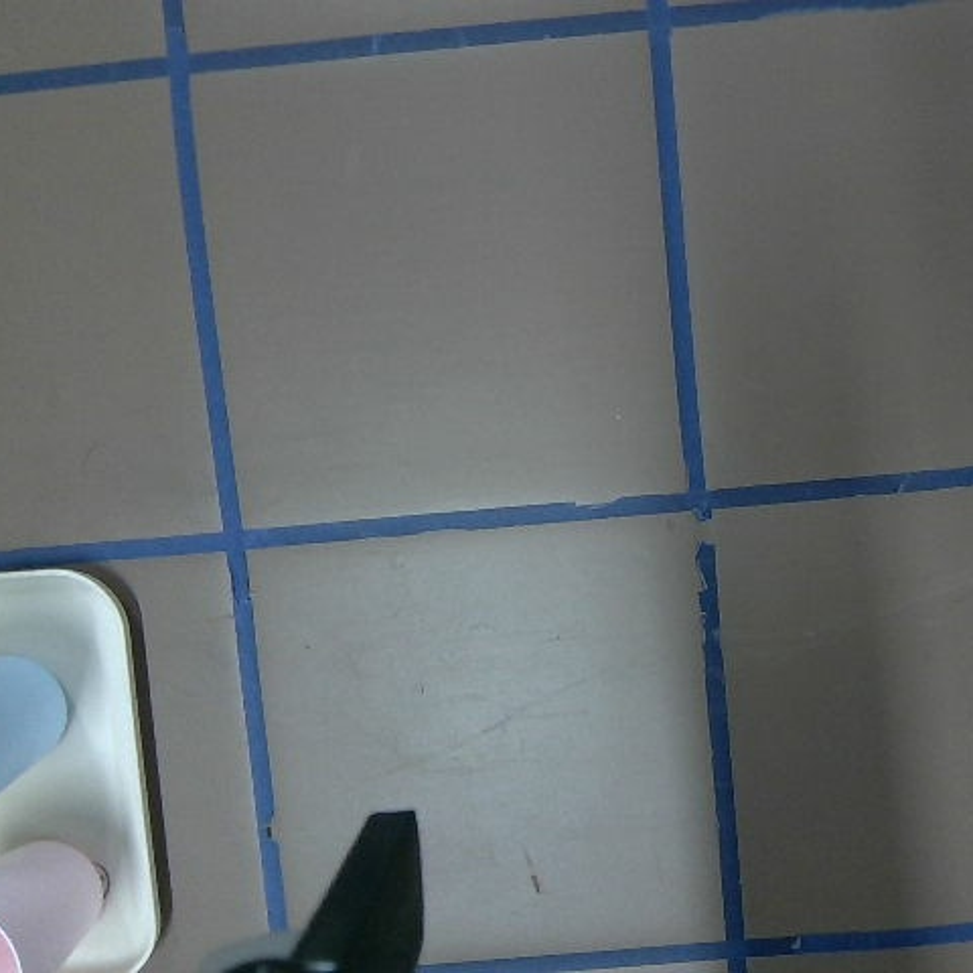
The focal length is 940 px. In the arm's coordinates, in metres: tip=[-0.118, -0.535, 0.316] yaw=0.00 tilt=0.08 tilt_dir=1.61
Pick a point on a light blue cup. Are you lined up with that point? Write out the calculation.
Light blue cup: pixel (19, 694)
Where the gripper would land: (662, 584)
Error right in the image ≈ -0.315 m
Error up in the image ≈ -0.043 m
Image right, in the arm's axes = (cos(yaw), sin(yaw)) = (cos(0.00), sin(0.00)) = (1.000, 0.000)
Image up, in the arm's axes = (-sin(yaw), cos(yaw)) = (0.000, 1.000)
Move = error right × image right + error up × image up = -0.315 × (1.000, 0.000) + (-0.043) × (0.000, 1.000) = (-0.315, -0.043) m
New position = tip + move = (-0.118, -0.535) + (-0.315, -0.043) = (-0.433, -0.578) m
Distance to move = √((-0.315)² + (-0.043)²) = 0.318 m
Lined up (within 0.02 m)? 0.318 ≥ 0.02, so no
